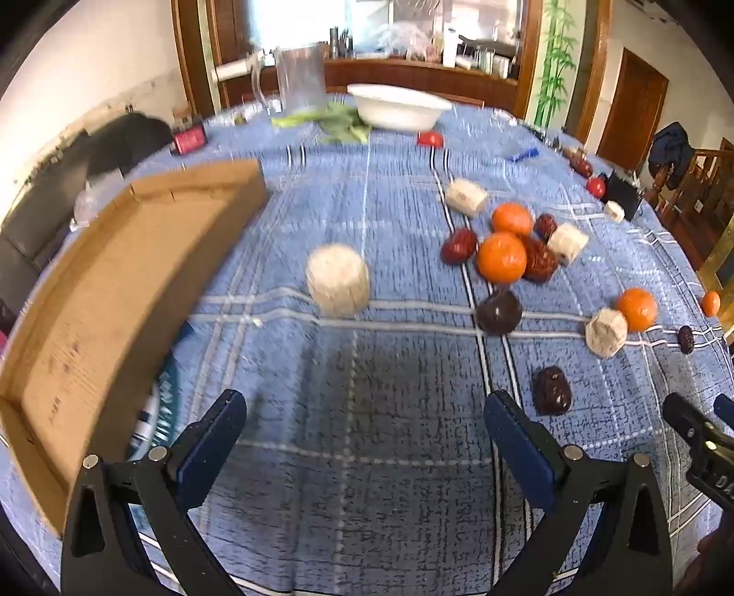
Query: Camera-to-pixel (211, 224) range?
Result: 156 mm
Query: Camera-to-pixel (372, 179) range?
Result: 247 mm
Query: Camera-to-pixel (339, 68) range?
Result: 689 mm
